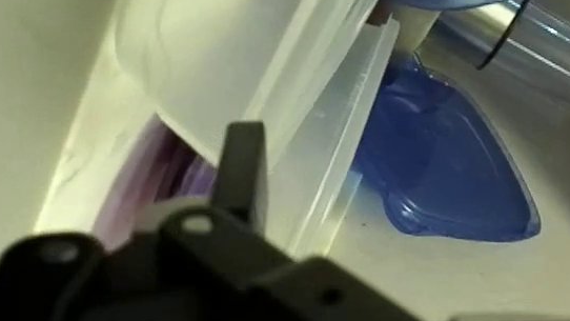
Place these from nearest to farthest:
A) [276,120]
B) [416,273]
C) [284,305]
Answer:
[284,305]
[276,120]
[416,273]

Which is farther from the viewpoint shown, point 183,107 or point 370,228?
point 370,228

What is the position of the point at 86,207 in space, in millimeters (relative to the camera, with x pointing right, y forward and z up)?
(-71, 286, -16)

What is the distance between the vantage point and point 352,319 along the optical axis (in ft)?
0.294

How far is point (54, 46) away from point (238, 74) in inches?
2.59

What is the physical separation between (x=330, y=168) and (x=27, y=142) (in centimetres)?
13.4

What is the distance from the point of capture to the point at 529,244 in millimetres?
602

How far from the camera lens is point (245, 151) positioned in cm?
14.2

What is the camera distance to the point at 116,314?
0.115 m

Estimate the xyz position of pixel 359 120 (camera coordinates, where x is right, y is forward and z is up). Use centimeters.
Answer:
(3.5, 36.1, 1.9)

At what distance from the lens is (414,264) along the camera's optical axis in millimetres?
541

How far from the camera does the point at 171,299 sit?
11.6 centimetres

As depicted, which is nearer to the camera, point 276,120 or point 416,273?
point 276,120

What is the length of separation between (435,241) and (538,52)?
251 mm

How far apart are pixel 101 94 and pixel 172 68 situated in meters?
0.054

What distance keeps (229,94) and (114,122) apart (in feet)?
0.297

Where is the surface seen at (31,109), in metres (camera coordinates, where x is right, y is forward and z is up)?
(-0.074, 0.230, 0.015)

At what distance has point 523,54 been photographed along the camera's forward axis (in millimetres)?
715

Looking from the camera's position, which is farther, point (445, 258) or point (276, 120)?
point (445, 258)

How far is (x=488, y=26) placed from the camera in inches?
26.98

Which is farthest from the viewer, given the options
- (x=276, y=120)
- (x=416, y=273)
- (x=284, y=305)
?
(x=416, y=273)

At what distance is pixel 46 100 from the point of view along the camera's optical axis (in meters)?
0.227

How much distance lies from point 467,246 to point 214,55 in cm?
43.2
